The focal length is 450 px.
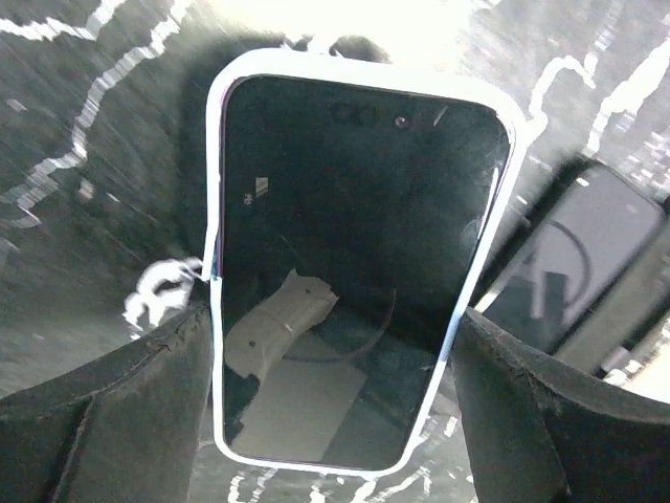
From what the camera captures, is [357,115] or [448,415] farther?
[448,415]

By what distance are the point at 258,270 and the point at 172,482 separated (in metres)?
0.06

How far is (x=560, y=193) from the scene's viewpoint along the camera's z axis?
188 mm

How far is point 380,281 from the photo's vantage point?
130 mm

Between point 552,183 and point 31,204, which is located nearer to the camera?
point 31,204

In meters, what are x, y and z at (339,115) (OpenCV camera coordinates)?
(0.001, -0.032, 0.108)

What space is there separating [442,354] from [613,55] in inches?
4.90

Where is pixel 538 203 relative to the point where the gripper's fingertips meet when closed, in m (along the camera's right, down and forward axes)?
(0.086, -0.039, 0.040)

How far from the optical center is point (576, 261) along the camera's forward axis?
218mm

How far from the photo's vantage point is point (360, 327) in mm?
138

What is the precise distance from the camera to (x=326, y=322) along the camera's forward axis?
0.451 ft

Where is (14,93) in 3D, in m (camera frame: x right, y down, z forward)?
(-0.074, -0.036, 0.104)

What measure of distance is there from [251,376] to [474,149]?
0.10 metres

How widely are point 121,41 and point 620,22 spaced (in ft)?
0.52

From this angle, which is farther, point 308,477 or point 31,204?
point 308,477

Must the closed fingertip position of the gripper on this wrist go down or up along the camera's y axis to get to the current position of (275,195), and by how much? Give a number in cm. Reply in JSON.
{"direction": "up", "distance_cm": 3.4}

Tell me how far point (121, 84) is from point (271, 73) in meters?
0.04

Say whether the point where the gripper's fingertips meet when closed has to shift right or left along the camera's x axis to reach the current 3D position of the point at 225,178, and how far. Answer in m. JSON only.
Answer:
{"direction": "left", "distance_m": 0.027}

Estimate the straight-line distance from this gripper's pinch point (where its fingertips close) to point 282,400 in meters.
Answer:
0.04

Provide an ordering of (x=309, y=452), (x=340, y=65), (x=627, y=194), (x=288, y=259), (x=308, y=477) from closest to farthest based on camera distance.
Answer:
(x=340, y=65) → (x=288, y=259) → (x=309, y=452) → (x=627, y=194) → (x=308, y=477)

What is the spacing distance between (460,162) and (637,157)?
134 millimetres

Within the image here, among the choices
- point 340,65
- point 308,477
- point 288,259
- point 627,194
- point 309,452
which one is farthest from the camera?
point 308,477

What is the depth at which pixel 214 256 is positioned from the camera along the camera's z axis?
0.13 metres

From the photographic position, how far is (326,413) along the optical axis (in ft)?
0.52

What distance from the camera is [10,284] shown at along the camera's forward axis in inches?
5.02

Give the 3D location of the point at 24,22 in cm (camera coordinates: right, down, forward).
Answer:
(-6.7, -4.9, 9.8)

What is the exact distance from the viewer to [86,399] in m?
0.07
